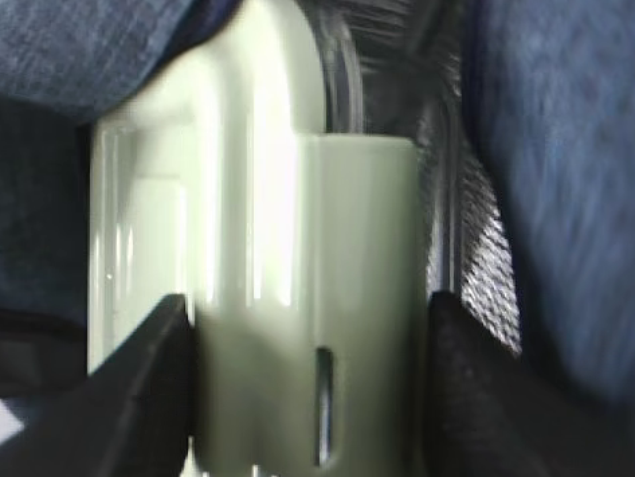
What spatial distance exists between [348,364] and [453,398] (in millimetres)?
17

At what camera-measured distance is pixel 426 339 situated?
0.108 m

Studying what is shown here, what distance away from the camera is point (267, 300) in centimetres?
9.3

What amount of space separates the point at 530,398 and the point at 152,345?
0.170 ft

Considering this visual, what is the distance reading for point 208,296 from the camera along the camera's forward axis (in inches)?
3.91

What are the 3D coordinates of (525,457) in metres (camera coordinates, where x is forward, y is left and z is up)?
(0.071, -0.022, -0.023)

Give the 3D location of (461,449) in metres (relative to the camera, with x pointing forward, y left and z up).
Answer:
(0.093, -0.020, -0.029)

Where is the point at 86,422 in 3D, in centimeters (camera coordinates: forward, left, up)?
(7.8, 2.7, -2.1)

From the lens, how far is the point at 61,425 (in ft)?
0.257

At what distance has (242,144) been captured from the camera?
95 mm

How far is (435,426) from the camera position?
10.5 cm

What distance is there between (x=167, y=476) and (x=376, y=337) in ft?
0.117

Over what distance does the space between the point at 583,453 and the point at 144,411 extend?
0.051 meters

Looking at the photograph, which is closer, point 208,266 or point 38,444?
point 38,444

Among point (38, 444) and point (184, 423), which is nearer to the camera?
point (38, 444)

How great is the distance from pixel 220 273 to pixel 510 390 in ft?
0.140

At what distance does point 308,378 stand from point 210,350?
1.8cm

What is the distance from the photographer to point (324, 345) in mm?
90

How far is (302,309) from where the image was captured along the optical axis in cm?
9.0

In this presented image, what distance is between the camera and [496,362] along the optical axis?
3.64 inches
